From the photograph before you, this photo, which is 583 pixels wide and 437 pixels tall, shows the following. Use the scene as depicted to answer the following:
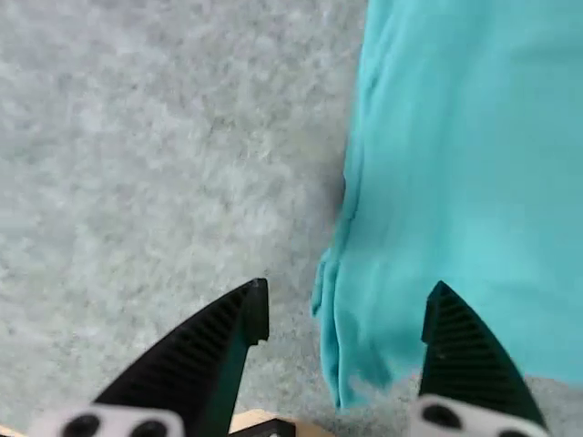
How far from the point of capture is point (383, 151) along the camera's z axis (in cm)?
14.2

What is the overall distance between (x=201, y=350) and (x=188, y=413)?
19mm

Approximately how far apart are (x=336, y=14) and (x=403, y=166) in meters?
0.054

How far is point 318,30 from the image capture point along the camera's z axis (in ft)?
0.407

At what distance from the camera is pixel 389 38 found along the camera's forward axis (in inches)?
4.92

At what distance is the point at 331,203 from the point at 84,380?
0.151 metres

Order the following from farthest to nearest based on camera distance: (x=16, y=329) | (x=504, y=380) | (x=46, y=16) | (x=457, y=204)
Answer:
(x=16, y=329), (x=457, y=204), (x=46, y=16), (x=504, y=380)

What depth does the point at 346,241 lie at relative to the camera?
160 millimetres

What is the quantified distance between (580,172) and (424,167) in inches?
2.18

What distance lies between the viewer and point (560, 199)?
15.2 cm

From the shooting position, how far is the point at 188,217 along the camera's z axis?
0.511 ft

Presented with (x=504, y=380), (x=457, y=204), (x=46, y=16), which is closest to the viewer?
(x=504, y=380)

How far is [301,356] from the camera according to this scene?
19.5 cm

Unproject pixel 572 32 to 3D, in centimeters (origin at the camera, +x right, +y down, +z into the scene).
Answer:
(8.7, -5.5, 12.4)

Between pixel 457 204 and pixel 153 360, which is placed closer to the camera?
pixel 153 360

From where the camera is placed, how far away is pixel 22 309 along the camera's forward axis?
17.9 centimetres

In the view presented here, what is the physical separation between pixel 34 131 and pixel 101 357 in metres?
0.109

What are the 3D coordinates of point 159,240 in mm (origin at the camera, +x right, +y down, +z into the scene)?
(-47, 10, 161)

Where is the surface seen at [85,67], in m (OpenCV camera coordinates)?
(-0.061, -0.046, 0.130)

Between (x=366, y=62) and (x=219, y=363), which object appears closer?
(x=219, y=363)

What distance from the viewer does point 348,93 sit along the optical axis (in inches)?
5.23

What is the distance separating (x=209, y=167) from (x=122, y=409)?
0.286ft
